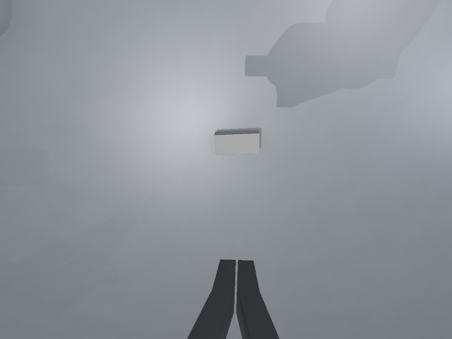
relative position of pixel x=195, y=41 wrt fingertips in gripper coords
5.0 cm left, then 11.1 cm up, then 20.7 cm forward
Identify the one nearer the gripper fingertips: pixel x=120, y=159 or the block.
the block
how far forward along the approach axis is pixel x=119, y=97 relative to the finger tips
20.4 cm
Calculate the tool-frame translation, excluding approach, that aligns the gripper with pixel x=119, y=97.
14.3 cm left, then 5.3 cm up
